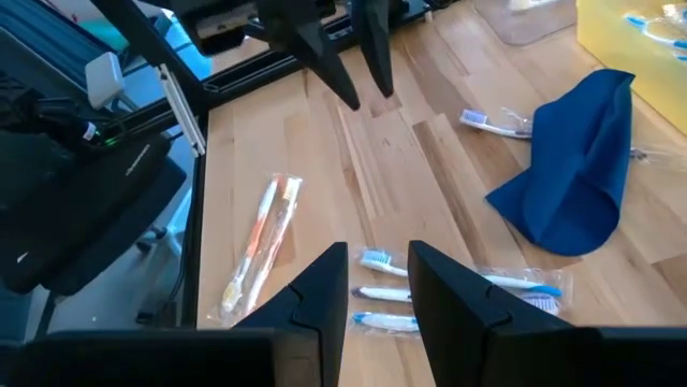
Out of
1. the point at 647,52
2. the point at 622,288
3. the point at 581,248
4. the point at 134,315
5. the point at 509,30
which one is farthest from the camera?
the point at 134,315

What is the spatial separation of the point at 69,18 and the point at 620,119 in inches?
146.29

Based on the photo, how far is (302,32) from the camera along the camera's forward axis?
20.7 cm

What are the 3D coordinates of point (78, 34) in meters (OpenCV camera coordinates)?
(-2.042, -1.189, 2.586)

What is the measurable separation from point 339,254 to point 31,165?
152.0 centimetres

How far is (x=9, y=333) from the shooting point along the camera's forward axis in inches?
61.41

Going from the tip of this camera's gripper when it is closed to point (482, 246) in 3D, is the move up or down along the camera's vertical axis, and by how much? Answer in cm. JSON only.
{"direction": "down", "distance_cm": 3.4}

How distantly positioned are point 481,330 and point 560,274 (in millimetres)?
300

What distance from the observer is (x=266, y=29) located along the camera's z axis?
0.702 ft

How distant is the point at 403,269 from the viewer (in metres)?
0.356

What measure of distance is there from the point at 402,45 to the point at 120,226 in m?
0.998

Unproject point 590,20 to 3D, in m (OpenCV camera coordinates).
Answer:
(0.282, -0.202, 0.404)

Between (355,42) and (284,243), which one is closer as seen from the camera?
(284,243)

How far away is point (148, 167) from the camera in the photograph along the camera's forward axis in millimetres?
1056

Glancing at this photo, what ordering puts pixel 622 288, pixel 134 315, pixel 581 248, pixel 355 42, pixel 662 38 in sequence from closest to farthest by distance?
1. pixel 622 288
2. pixel 581 248
3. pixel 662 38
4. pixel 355 42
5. pixel 134 315

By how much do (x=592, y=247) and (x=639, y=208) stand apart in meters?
0.060

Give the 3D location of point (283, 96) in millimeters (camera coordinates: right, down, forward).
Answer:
(-111, -162, 581)

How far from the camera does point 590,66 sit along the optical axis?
0.413m

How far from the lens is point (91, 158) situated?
664 mm

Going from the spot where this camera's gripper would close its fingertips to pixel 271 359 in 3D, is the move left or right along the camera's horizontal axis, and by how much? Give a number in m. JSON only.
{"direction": "left", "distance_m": 0.019}

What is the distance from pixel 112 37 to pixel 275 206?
3.407 m

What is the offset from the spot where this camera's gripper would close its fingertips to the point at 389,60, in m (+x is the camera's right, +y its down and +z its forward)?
(0.014, -0.102, 0.111)

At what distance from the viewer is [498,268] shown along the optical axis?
0.327m

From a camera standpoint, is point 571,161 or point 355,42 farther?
point 355,42

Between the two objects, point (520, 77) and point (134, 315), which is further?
point (134, 315)

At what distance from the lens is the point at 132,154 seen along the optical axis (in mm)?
1100

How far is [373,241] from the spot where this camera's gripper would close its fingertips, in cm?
27.8
